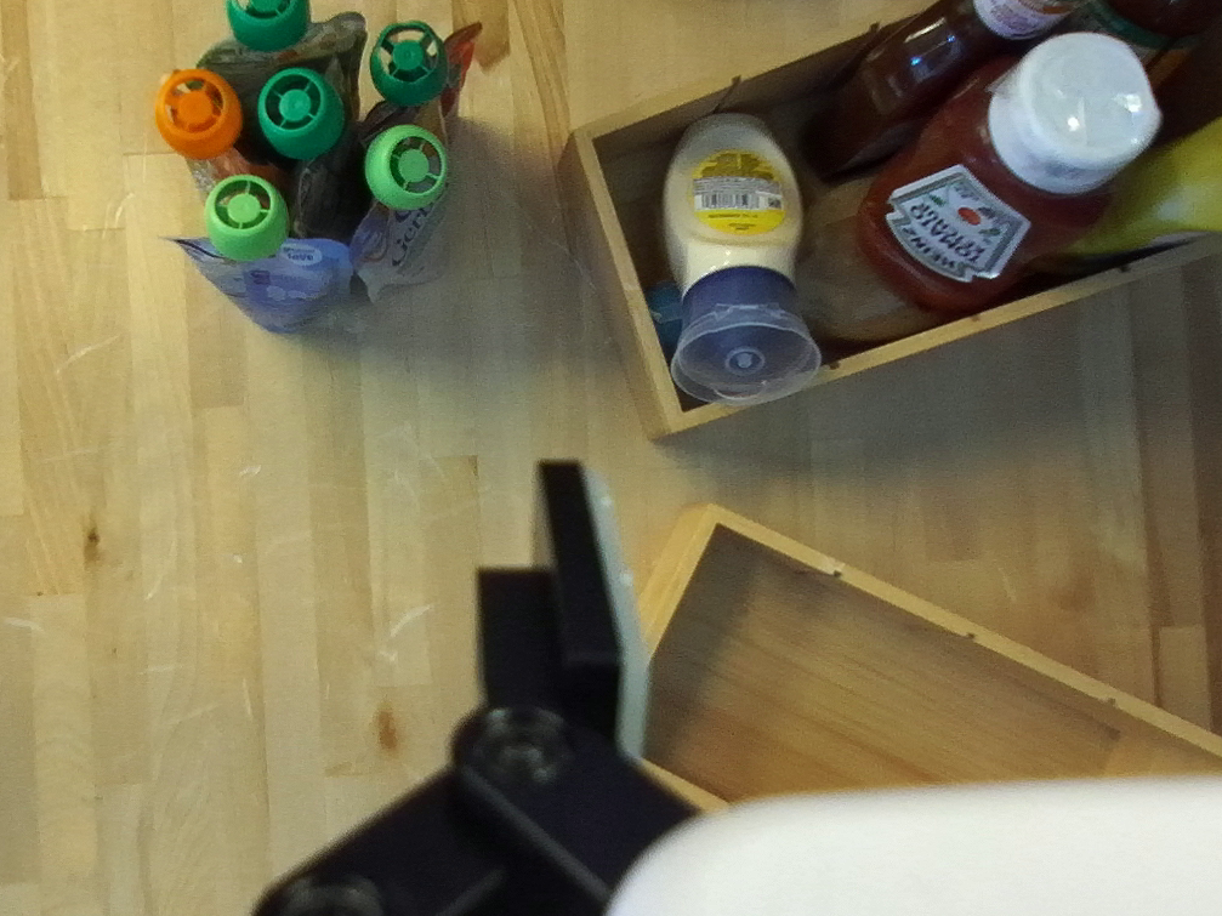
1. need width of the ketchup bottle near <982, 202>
Roughly 7.2 centimeters
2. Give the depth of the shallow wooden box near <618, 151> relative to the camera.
Roughly 60.8 centimeters
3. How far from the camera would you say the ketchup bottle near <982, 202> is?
Roughly 50.1 centimeters
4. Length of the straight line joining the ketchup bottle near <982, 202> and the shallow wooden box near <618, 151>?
Roughly 17.4 centimeters
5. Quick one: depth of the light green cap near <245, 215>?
Roughly 48.9 centimeters
